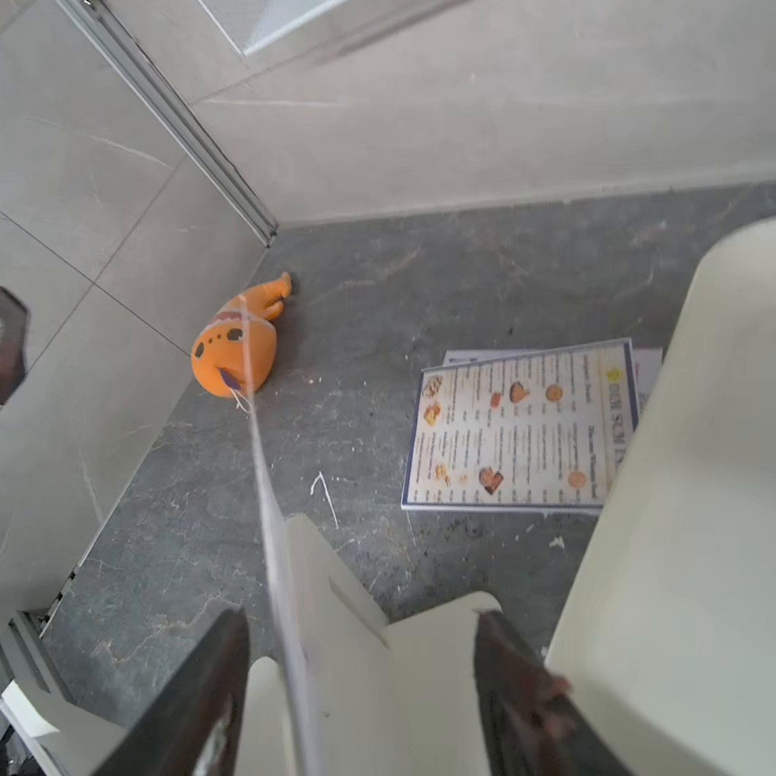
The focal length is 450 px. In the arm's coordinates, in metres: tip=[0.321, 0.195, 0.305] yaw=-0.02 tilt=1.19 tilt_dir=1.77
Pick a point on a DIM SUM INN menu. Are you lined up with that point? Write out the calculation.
DIM SUM INN menu: pixel (524, 425)
Going straight down, the gripper lands at: (581, 721)
Gap right in the image ≈ 0.007 m (as if seen from straight overhead; perspective puts the point's pixel left of the landing spot)
Gap up in the image ≈ 0.204 m
Image right, in the arm's axes = (cos(yaw), sin(yaw)) = (cos(-0.02), sin(-0.02)) = (1.000, -0.020)
Image up, in the arm's axes = (-sin(yaw), cos(yaw)) = (0.020, 1.000)
Move = gap right × image right + gap up × image up = 0.007 × (1.000, -0.020) + 0.204 × (0.020, 1.000) = (0.011, 0.204) m
Goal = tip + move = (0.321, 0.195) + (0.011, 0.204) = (0.332, 0.399) m
Length of the move = √(0.011² + 0.204²) = 0.204 m
Lined up (within 0.02 m)? 0.204 ≥ 0.02, so no
